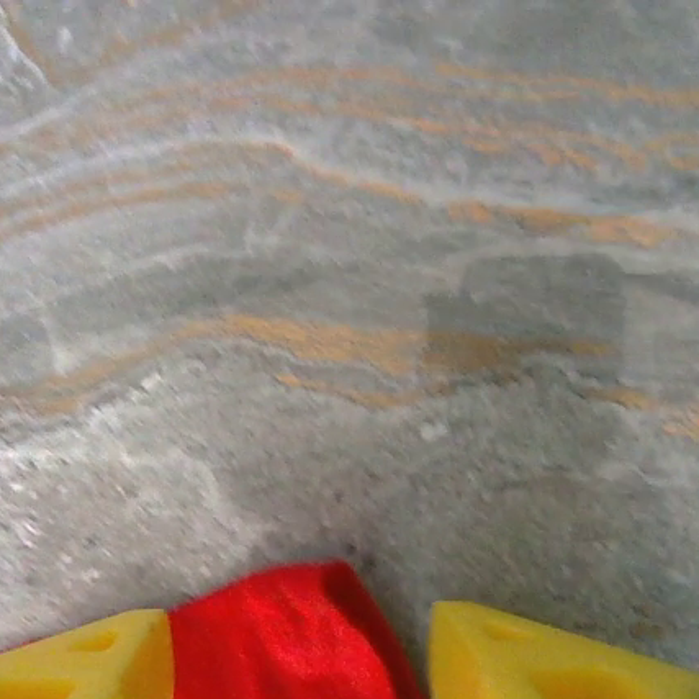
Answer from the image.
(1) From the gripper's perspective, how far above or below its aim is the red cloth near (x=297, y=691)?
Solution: Down: 0.018 meters.
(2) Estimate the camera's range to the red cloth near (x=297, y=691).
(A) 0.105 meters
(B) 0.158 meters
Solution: A
